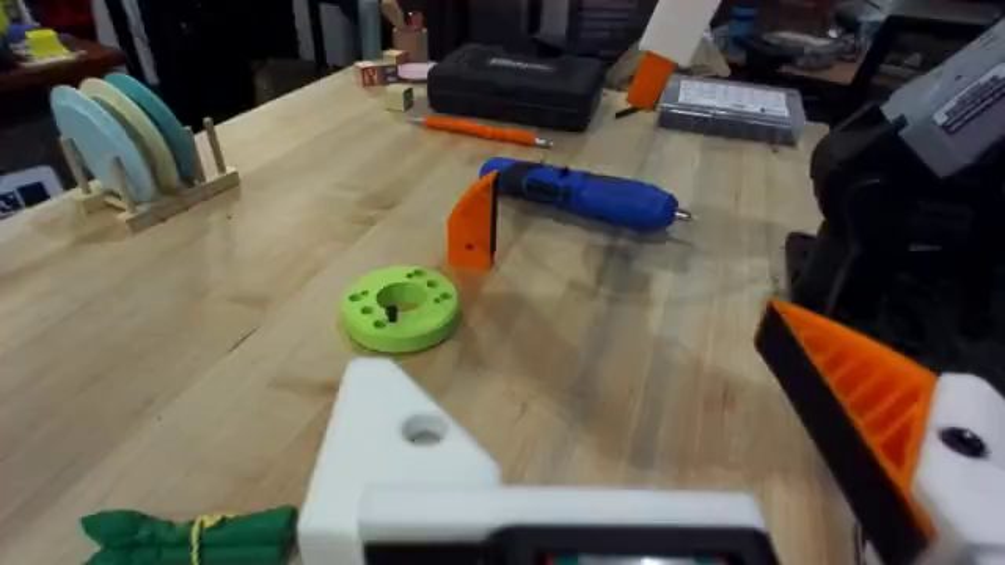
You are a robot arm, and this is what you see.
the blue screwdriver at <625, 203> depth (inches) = 22
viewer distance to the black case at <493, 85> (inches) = 31
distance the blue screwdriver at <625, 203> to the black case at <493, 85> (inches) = 13
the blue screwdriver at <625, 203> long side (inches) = 9
